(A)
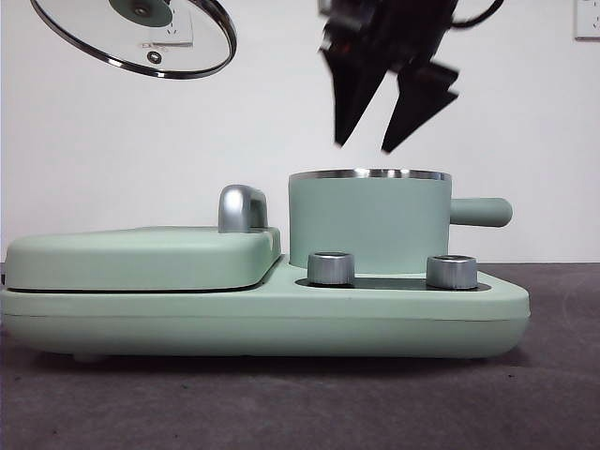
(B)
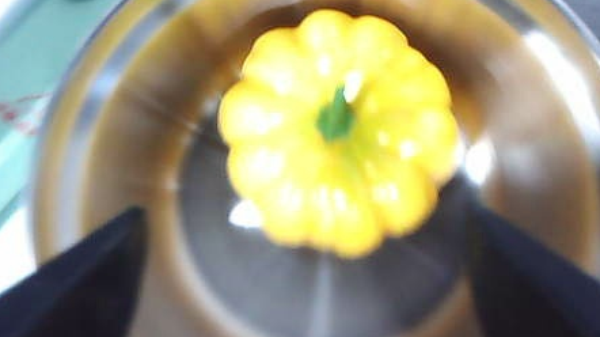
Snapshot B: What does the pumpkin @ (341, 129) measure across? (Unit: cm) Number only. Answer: 7.4
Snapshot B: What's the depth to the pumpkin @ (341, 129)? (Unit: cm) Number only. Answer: 18.3
